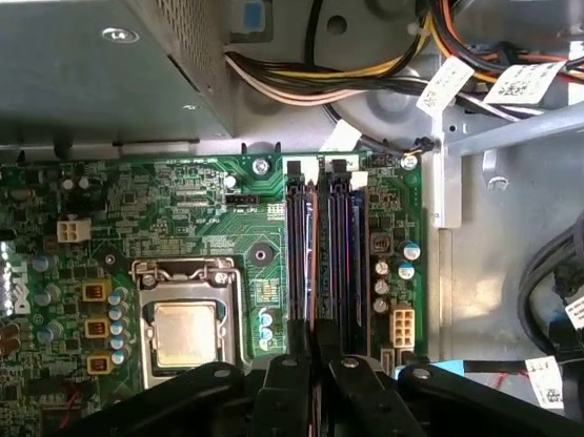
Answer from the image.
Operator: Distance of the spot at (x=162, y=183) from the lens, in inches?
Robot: 8.0in
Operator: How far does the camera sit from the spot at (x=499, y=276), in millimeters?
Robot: 227mm
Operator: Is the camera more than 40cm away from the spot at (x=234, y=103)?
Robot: no
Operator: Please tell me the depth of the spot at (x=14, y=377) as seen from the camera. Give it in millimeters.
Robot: 205mm
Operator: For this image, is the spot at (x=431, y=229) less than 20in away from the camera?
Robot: yes
